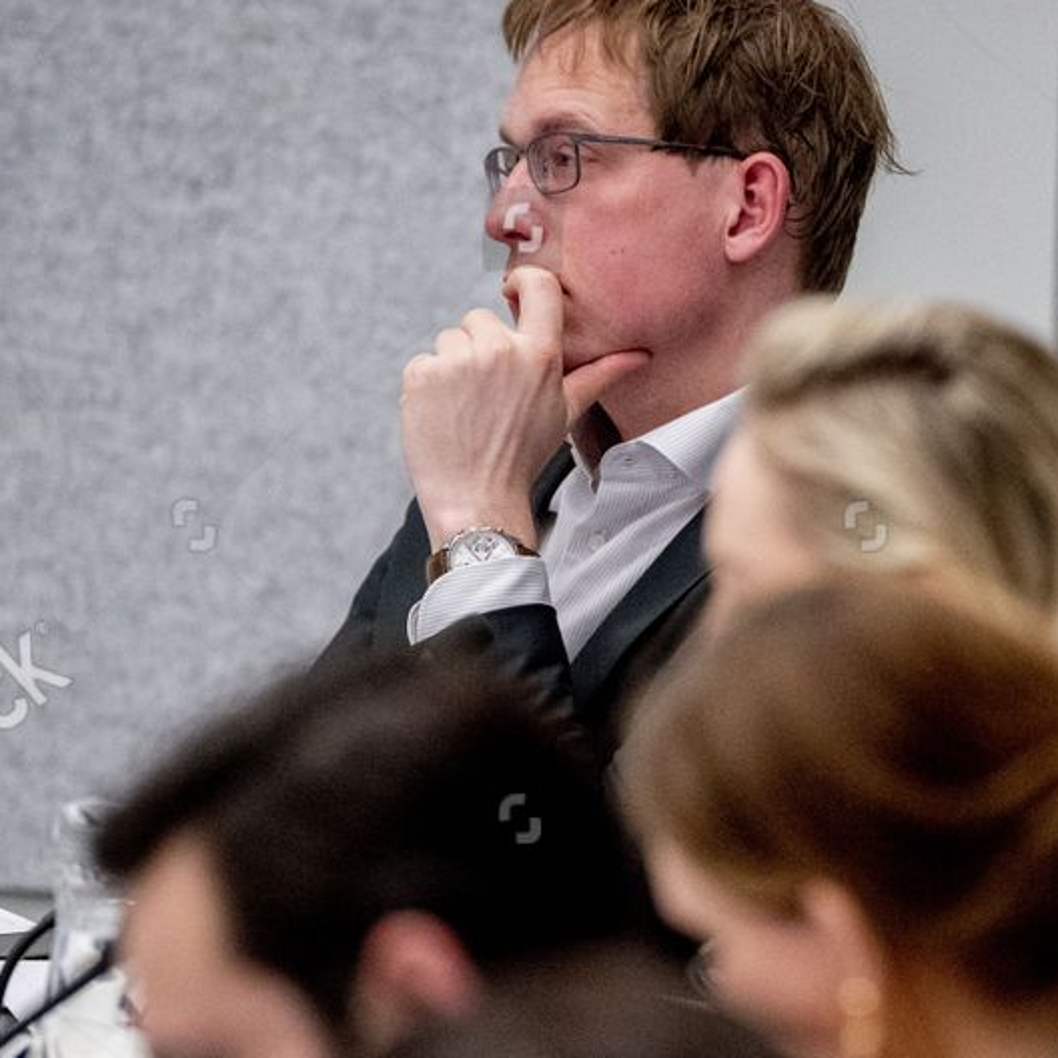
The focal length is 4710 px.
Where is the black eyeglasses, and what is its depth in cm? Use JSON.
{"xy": [564, 159], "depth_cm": 286.7}
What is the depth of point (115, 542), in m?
3.818
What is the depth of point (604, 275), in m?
2.869
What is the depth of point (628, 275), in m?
2.864
